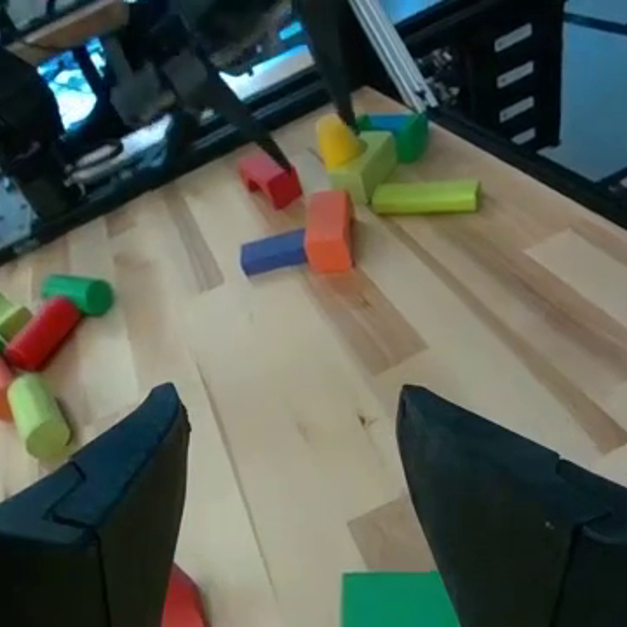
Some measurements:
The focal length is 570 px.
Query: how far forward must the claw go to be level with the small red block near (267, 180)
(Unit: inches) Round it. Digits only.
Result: 15
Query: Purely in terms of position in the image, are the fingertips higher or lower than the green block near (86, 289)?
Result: lower
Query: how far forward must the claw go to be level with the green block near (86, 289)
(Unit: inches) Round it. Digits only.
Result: 13
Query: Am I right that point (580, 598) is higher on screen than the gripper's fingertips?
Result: no
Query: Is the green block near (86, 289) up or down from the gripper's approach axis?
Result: down
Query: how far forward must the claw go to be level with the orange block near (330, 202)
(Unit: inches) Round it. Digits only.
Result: 13
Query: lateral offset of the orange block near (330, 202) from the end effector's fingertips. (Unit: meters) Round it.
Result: right by 0.05
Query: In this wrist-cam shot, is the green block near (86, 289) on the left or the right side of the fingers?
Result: left
